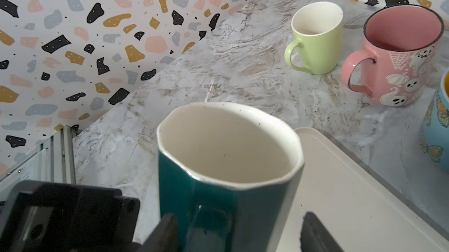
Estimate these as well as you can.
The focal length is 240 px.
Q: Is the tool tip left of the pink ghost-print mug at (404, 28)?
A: yes
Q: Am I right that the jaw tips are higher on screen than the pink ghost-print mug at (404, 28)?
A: no
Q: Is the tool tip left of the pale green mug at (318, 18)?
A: yes
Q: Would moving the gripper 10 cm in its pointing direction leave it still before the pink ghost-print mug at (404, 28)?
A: yes
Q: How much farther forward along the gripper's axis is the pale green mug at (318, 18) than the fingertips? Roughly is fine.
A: 37 cm
